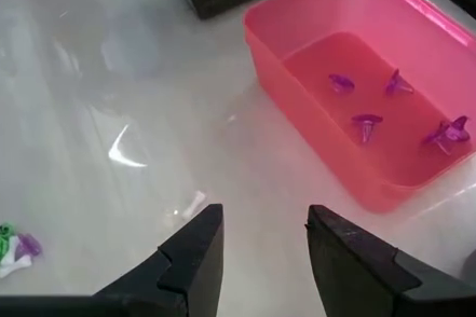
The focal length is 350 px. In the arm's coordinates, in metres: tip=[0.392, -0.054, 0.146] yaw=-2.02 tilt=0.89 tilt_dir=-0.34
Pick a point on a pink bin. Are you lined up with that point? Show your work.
Pink bin: at (405, 101)
Spot straight below the gripper: (286, 300)
Gap right in the picture ≈ 0.110 m
Gap up in the picture ≈ 0.155 m
Picture right, in the arm's axes = (cos(yaw), sin(yaw)) = (cos(-2.02), sin(-2.02)) = (-0.434, -0.901)
Picture up, in the arm's axes = (-sin(yaw), cos(yaw)) = (0.901, -0.434)
Move = gap right × picture right + gap up × picture up = 0.110 × (-0.434, -0.901) + 0.155 × (0.901, -0.434) = (0.092, -0.166) m
New position = tip + move = (0.392, -0.054) + (0.092, -0.166) = (0.484, -0.220) m
Distance to move = √(0.092² + (-0.166)²) = 0.190 m
Lined up (within 0.02 m)? 0.190 ≥ 0.02, so no
